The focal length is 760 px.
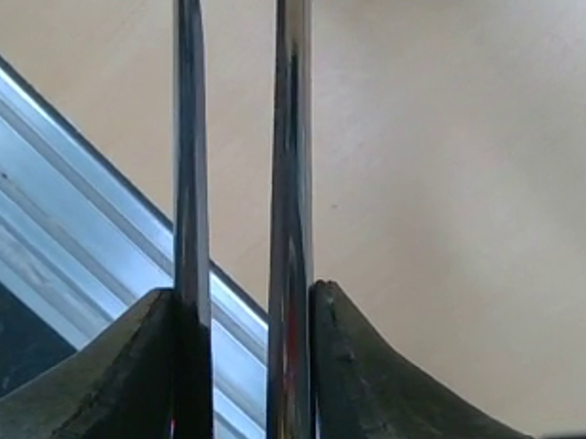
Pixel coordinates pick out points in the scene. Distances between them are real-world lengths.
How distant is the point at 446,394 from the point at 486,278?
25.5cm

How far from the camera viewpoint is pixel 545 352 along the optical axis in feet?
1.150

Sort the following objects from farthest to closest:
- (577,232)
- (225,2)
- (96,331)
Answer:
(96,331)
(577,232)
(225,2)

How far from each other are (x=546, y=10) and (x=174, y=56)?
147 millimetres

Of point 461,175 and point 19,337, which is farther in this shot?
point 19,337

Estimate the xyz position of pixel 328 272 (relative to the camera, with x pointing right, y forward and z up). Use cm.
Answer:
(1.6, 34.7, -2.4)

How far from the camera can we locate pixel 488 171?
0.315m

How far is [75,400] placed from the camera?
88 millimetres

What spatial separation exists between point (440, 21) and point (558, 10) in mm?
44

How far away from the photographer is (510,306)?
0.342m

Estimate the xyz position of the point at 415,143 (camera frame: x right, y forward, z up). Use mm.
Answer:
(51, 314, 32)

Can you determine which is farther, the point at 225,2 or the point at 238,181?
the point at 238,181

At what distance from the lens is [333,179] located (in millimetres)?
326

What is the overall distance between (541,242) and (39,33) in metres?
0.232

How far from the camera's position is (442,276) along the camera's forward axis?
1.115 feet

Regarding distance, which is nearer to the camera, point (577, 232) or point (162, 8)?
point (162, 8)

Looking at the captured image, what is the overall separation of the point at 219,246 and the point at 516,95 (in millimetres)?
145

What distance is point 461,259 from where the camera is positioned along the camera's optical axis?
1.098 feet

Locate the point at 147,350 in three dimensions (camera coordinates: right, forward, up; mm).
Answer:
(-21, 108, -19)

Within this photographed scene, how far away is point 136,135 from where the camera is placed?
0.329 meters

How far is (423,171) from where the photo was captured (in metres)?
0.319

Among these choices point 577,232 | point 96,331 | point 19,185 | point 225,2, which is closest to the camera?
point 225,2

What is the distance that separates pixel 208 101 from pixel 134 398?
234 mm
